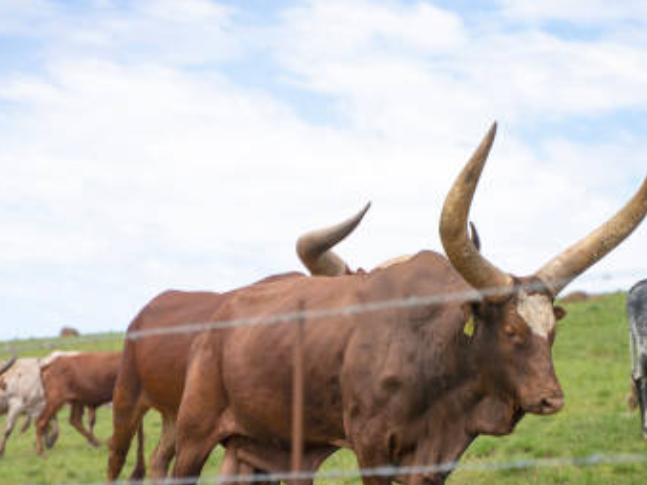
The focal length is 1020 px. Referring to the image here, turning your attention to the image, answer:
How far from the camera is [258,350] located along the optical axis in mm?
6505

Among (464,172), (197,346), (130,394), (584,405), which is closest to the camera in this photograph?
(464,172)

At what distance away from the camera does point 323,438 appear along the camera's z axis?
6.39 meters

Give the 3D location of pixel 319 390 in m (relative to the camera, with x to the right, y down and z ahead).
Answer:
(-0.02, 0.92, 6.28)

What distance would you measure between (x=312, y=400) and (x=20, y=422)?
21.6 meters

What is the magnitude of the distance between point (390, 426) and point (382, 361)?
384 mm

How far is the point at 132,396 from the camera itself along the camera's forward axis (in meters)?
8.81

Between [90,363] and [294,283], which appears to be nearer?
[294,283]

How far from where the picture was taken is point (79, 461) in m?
15.9

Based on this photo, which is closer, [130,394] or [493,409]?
[493,409]

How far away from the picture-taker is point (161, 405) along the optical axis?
8.66 meters

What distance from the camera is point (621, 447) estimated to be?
10.1 metres

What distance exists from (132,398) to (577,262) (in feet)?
14.3

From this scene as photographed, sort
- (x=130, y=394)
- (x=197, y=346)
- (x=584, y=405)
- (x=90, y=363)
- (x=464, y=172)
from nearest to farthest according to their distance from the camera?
(x=464, y=172)
(x=197, y=346)
(x=130, y=394)
(x=584, y=405)
(x=90, y=363)

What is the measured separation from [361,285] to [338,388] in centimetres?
69

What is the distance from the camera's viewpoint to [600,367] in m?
17.4

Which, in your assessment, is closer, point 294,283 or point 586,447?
point 294,283

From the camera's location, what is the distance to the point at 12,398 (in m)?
20.5

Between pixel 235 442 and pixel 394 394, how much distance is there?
4.27 ft

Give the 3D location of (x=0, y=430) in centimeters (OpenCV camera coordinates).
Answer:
(-750, 438, 2356)

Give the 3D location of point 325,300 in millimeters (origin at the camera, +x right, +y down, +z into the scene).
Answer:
(12, 376, 6536)

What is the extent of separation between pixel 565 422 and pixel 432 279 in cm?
662

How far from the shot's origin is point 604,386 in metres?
15.2
